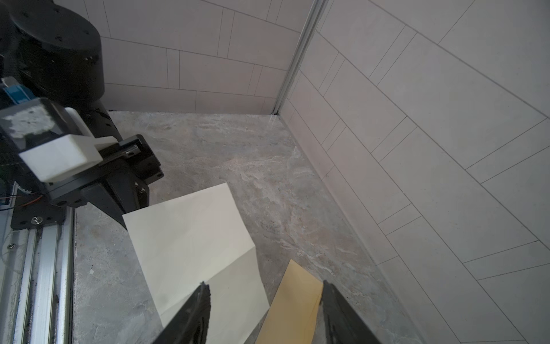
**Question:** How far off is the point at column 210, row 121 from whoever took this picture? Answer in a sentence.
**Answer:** The camera is separated from the point at column 210, row 121 by 73 cm.

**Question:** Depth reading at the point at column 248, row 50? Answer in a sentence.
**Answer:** Measured from the camera, the point at column 248, row 50 is 70 cm away.

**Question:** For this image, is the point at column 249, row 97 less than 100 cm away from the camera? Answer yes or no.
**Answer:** yes

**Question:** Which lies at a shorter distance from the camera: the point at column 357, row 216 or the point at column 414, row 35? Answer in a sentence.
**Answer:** Of the point at column 414, row 35 and the point at column 357, row 216, the one nearer the lens is the point at column 414, row 35.

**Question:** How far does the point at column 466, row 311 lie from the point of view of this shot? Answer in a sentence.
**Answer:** Looking through the camera, the point at column 466, row 311 is about 46 cm away.

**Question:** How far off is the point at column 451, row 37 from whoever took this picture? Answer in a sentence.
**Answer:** Measured from the camera, the point at column 451, row 37 is 42 cm away.

